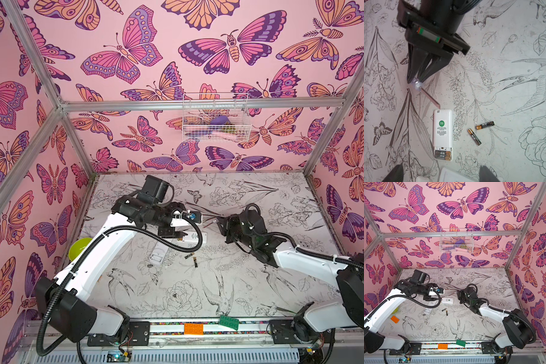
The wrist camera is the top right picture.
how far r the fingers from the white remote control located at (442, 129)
23.4cm
